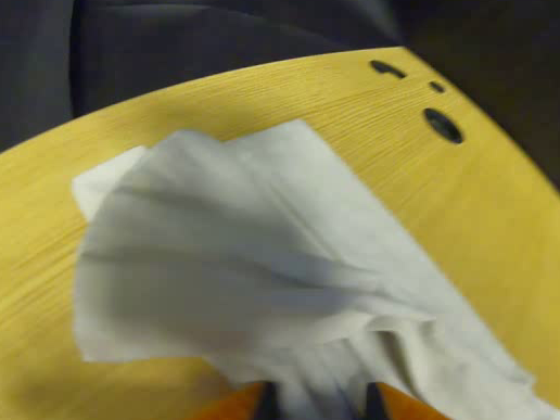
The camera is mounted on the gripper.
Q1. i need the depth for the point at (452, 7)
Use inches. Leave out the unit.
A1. 13.3

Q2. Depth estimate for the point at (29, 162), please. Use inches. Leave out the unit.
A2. 6.1

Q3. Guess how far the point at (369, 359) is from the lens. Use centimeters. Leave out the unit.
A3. 14.9

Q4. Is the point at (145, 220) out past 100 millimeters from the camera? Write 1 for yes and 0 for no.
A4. 1

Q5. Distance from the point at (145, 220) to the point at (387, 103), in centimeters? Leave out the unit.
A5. 27.9

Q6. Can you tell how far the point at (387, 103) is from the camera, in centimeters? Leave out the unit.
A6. 33.3

